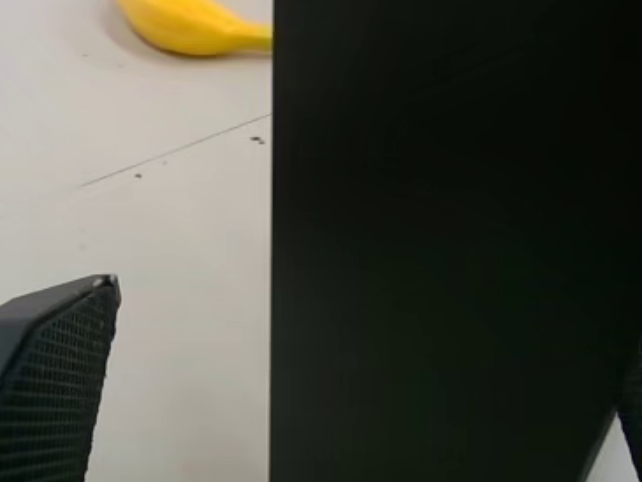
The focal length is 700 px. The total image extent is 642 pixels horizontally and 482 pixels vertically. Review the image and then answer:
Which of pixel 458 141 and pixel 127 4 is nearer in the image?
pixel 458 141

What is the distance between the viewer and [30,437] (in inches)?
2.71

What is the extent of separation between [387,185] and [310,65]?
1.7 centimetres

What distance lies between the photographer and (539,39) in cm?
6.7

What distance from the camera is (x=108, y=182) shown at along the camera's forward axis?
243 millimetres

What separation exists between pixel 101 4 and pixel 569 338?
0.365 metres

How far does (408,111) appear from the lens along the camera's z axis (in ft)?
0.253

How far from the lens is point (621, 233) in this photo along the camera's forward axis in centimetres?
7.1

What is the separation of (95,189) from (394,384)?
174mm

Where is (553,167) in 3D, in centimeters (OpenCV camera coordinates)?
(2.4, -0.7, 7.1)

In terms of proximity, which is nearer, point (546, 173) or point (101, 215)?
point (546, 173)

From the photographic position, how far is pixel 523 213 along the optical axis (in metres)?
0.075

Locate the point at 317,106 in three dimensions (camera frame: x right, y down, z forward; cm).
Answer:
(0.0, -1.6, 8.3)

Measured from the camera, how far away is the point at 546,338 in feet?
0.265

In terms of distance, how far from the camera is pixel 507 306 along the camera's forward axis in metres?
0.081

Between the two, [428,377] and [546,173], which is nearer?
[546,173]

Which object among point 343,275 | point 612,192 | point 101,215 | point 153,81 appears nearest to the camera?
point 612,192

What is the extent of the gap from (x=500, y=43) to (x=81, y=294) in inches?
2.33

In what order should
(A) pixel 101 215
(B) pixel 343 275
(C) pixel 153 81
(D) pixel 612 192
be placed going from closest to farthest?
1. (D) pixel 612 192
2. (B) pixel 343 275
3. (A) pixel 101 215
4. (C) pixel 153 81

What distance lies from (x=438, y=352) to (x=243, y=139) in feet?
0.625

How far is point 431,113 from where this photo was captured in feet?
0.248

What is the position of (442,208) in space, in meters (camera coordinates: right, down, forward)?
(0.014, -0.004, 0.080)
